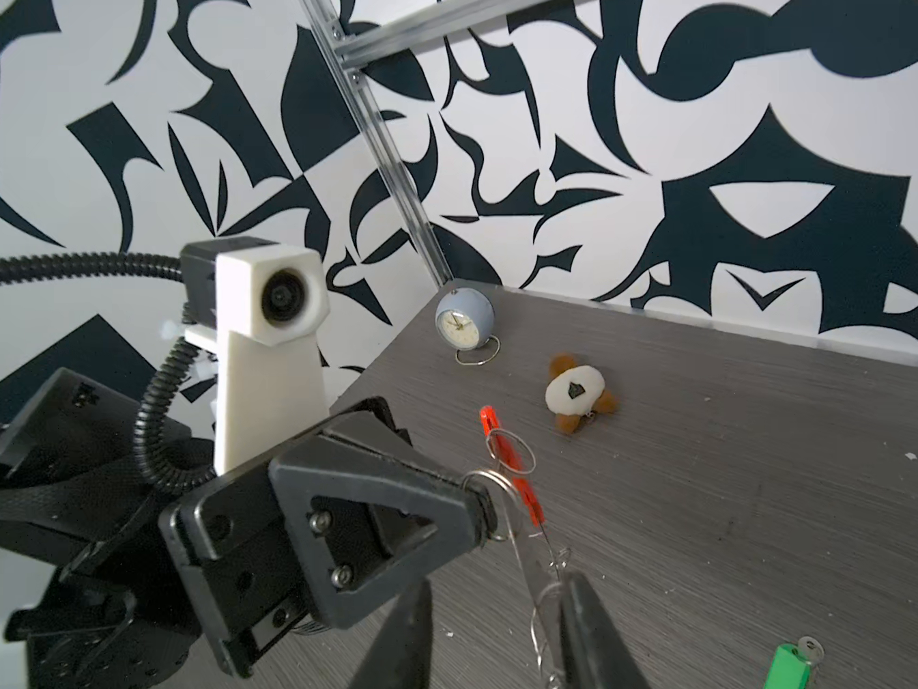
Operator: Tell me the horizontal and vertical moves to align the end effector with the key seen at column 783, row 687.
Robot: 210 mm right, 277 mm down.
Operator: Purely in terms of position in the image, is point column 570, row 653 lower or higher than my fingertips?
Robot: Lower.
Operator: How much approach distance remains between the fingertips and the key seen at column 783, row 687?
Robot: 124 mm.
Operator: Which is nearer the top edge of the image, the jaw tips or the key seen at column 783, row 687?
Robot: The jaw tips.
